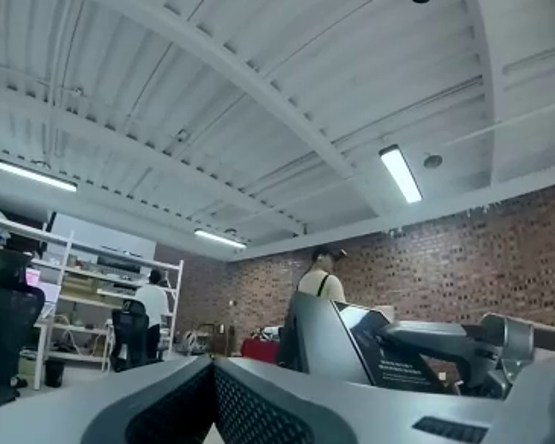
Query: Which of the two, the point at x=122, y=347 or the point at x=405, y=192, is further from the camera?
Result: I'd go with the point at x=405, y=192.
Query: depth from camera for the point at x=280, y=285
Measure in m.
Result: Around 4.51 m.
Query: depth check: the point at x=233, y=339 vs the point at x=140, y=263, which is farther
Result: My answer is the point at x=233, y=339.
